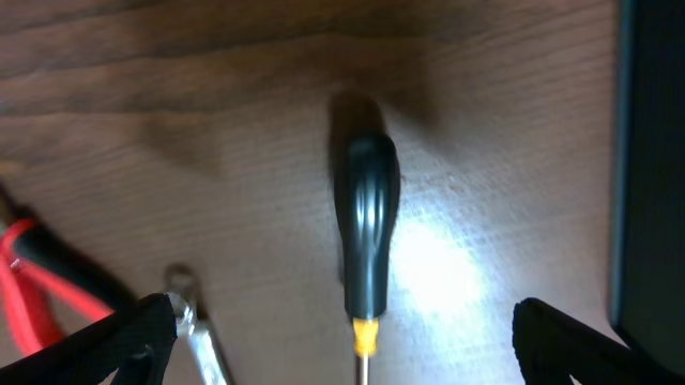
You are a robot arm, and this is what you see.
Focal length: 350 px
the silver wrench offset from gripper (L/R):
left: 7 cm
required lateral move for the pliers:
left
the silver wrench up/down from approach axis (gripper frame):
down: 5 cm
TCP correction for the screwdriver:
right: 1 cm; up: 3 cm
forward fingertip travel left to the pliers:
4 cm
fingertip plane to the silver wrench:
4 cm
